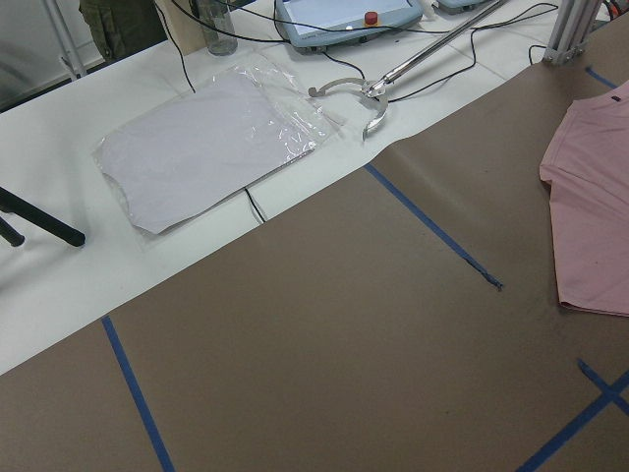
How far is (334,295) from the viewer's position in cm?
54.6

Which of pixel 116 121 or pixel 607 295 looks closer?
pixel 607 295

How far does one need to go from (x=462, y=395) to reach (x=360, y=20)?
814 mm

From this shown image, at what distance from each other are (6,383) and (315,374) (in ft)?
1.17

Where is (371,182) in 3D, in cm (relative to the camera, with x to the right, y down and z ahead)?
(8.0, -7.9, 63.9)

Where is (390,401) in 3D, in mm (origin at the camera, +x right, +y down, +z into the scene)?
(78, 168, 472)

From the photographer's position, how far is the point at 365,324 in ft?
1.71

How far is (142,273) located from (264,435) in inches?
14.08

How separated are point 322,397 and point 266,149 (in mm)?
496

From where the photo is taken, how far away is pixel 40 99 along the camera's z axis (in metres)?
0.99

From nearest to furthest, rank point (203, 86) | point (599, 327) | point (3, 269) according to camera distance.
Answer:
point (599, 327), point (3, 269), point (203, 86)

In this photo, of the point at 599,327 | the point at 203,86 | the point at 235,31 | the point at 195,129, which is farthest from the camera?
the point at 235,31

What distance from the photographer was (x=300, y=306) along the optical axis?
1.781 ft

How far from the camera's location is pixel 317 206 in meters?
0.62

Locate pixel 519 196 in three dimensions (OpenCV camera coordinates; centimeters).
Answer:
(27.0, -5.6, 60.4)

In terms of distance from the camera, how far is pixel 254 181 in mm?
798

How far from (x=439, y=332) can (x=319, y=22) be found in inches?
29.82

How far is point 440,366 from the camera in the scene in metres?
0.49

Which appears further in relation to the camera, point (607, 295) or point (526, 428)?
point (607, 295)

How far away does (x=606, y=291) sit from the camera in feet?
1.70

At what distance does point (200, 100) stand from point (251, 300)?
1.774 ft

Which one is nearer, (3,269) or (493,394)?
(493,394)

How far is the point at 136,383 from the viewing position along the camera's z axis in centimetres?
50.8
